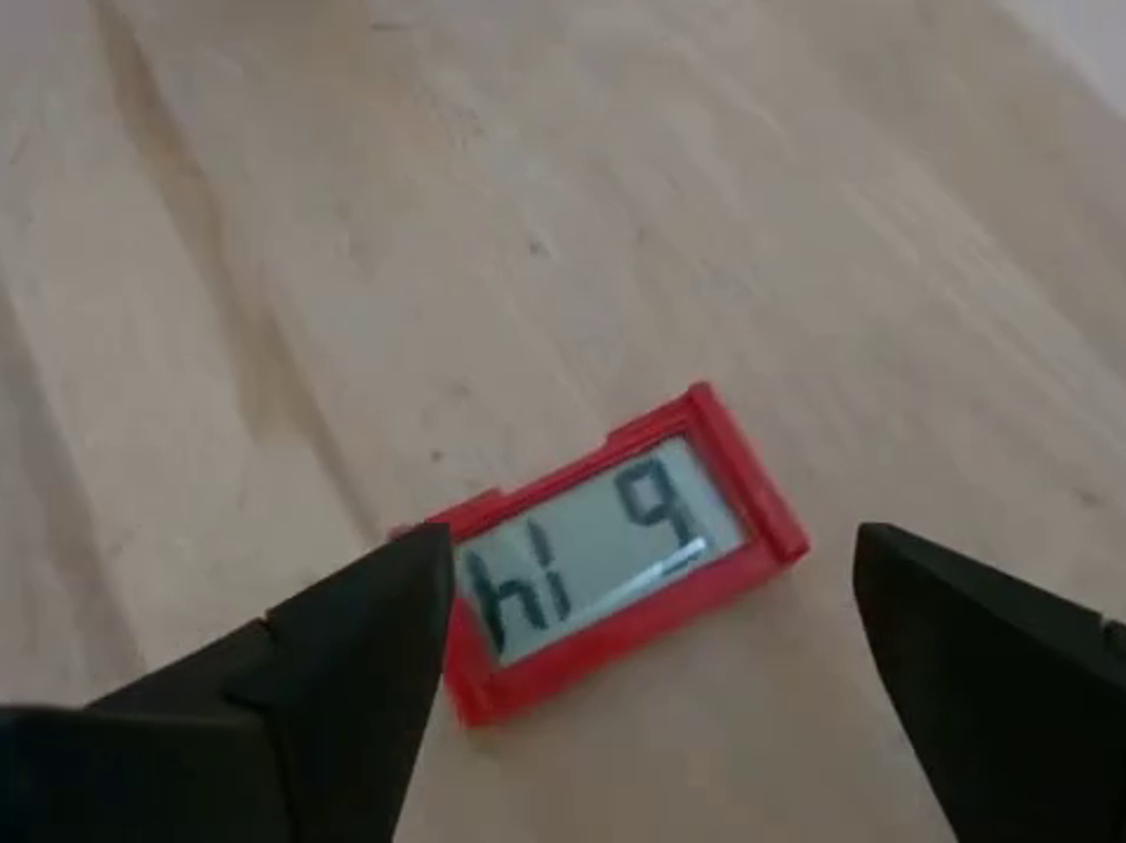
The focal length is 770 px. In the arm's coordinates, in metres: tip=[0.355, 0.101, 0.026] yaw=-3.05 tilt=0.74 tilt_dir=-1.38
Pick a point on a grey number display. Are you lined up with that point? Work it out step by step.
Grey number display: pixel (611, 561)
Going straight down, the gripper lands at: (651, 575)
Error right in the image ~ -0.007 m
Error up in the image ~ 0.003 m
Image right, in the arm's axes = (cos(yaw), sin(yaw)) = (cos(-3.05), sin(-3.05)) = (-0.996, -0.091)
Image up, in the arm's axes = (-sin(yaw), cos(yaw)) = (0.091, -0.996)
Move = error right * image right + error up * image up = -0.007 * (-0.996, -0.091) + 0.003 * (0.091, -0.996) = (0.007, -0.002) m
Target = tip + move = (0.355, 0.101) + (0.007, -0.002) = (0.362, 0.099) m
Distance to move = sqrt(0.007**2 + (-0.002)**2) = 0.007 m
Lined up (within 0.02 m)? 0.007 < 0.02, so yes
